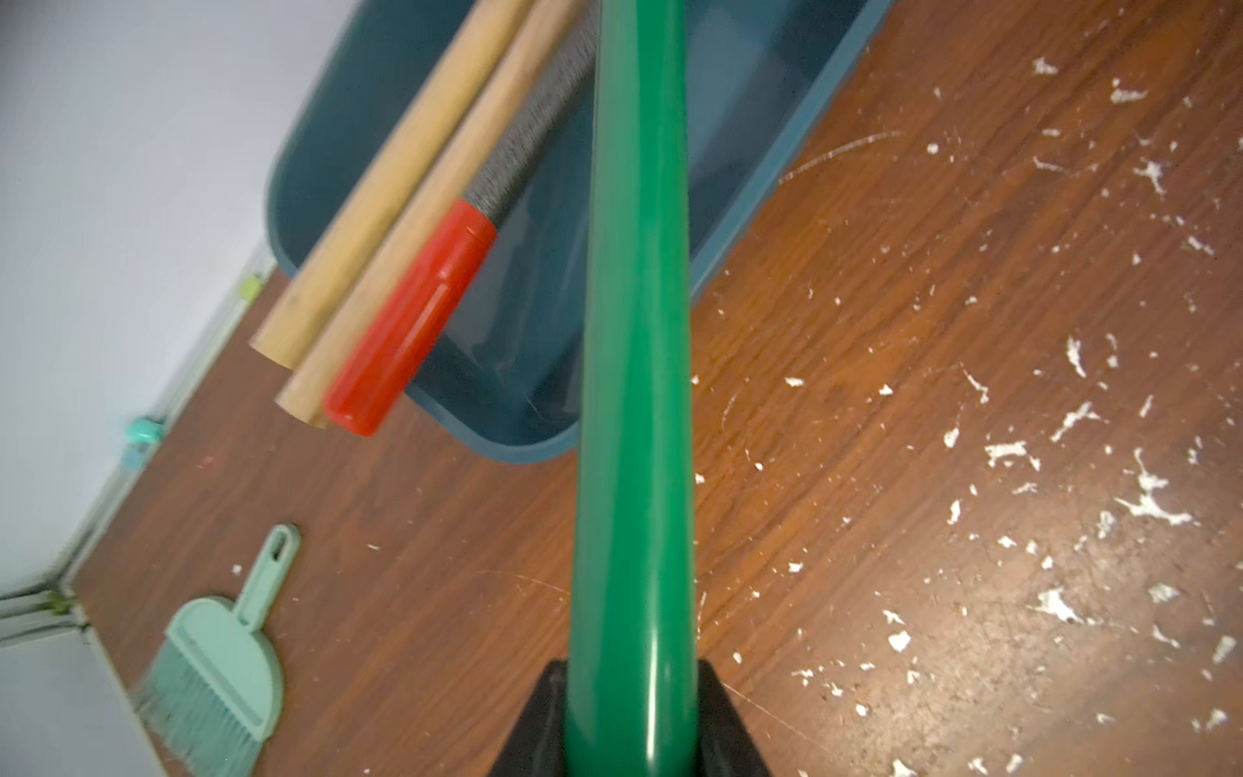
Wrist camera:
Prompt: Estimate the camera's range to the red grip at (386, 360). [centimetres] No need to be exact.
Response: 20 cm.

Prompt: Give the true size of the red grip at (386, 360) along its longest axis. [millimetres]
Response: 111 mm.

